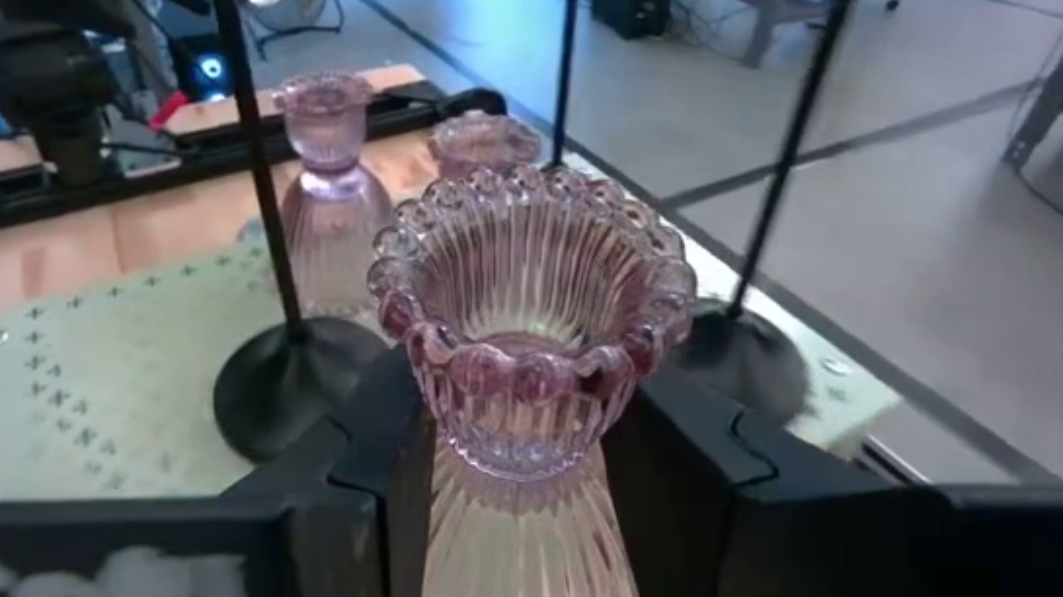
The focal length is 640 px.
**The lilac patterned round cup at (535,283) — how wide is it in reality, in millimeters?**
Roughly 40 millimeters

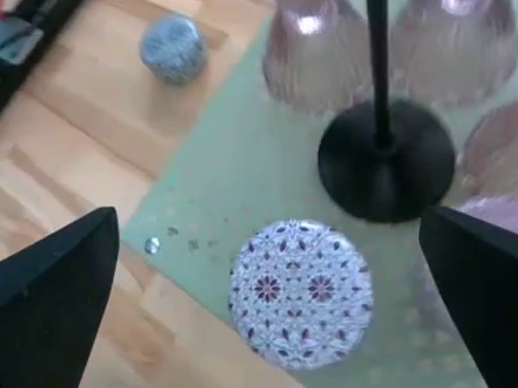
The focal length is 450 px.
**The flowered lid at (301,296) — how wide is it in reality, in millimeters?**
Roughly 59 millimeters

